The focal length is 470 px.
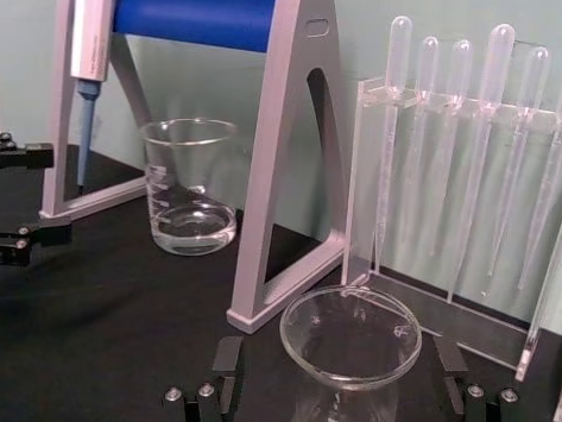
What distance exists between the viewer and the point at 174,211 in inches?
17.96

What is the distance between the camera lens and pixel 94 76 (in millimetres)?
426

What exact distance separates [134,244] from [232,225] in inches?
3.94

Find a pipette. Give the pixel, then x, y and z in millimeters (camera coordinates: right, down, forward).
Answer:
(90, 31), at (-166, -158, 418)

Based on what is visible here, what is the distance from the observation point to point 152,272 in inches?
17.38

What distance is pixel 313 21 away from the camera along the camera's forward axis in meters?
0.32

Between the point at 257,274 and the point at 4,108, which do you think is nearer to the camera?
the point at 257,274

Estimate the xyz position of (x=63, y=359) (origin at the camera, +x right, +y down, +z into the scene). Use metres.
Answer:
(-0.154, 0.105, 0.344)

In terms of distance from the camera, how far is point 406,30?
0.31 m

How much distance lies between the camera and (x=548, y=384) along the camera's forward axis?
31.5 centimetres

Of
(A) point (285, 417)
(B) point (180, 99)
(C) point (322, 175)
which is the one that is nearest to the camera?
(A) point (285, 417)

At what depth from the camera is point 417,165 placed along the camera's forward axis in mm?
387

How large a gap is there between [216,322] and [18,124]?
74.0cm

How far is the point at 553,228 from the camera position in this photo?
34.1cm

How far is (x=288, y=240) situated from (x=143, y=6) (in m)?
0.26

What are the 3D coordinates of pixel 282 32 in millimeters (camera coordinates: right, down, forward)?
(1, -120, 313)

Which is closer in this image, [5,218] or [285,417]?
[285,417]

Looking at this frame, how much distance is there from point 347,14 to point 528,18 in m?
0.15
